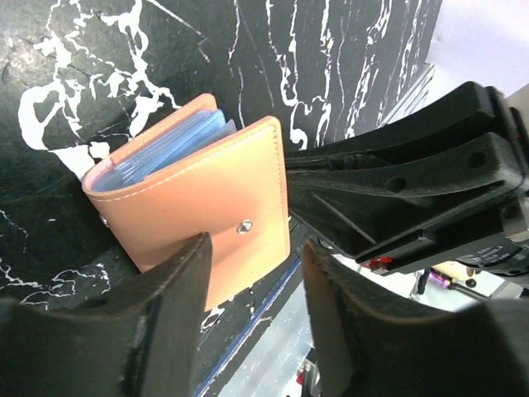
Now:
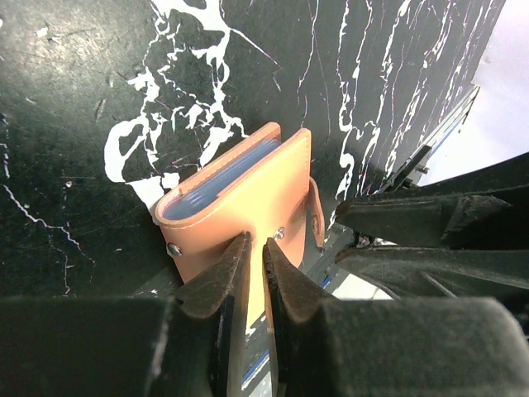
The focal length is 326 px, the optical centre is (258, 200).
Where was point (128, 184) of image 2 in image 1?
[51, 152]
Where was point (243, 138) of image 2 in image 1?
[175, 109]
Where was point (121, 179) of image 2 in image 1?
[43, 147]
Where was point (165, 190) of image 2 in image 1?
[96, 160]
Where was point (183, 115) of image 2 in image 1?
[103, 83]
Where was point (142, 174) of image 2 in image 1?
[66, 143]
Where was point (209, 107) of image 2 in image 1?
[131, 75]
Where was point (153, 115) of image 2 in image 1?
[68, 82]
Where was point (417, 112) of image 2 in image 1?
[370, 88]
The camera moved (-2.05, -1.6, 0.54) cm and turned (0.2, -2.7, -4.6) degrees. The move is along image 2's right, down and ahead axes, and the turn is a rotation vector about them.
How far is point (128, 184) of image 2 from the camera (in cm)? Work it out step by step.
Same point in image 1: (51, 152)
Lens distortion: small
Corrected for the turn = (51, 152) rotated by (-0.2, 2.7, 4.6) degrees = (76, 139)
Disparity in x = 76 - 128 = -52 px
Pixels from centre = 76 - 258 = -182 px
Depth = (focal length × move right - pixels from centre × move ahead) / disparity = (326 × (-2.05) - (-182) × 0.54) / (-52) = (-668.3 - (-98.28)) / (-52) = -570.02 / (-52) = 11.0 cm
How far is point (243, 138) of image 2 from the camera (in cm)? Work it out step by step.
Same point in image 1: (175, 109)
Lens distortion: small
Corrected for the turn = (175, 109) rotated by (-0.2, 2.7, 4.6) degrees = (199, 105)
Disparity in x = 199 - 243 = -44 px
Pixels from centre = 199 - 258 = -59 px
Depth = (focal length × move right - pixels from centre × move ahead) / disparity = (326 × (-2.05) - (-59) × 0.54) / (-44) = (-668.3 - (-31.86)) / (-44) = -636.44 / (-44) = 14.5 cm
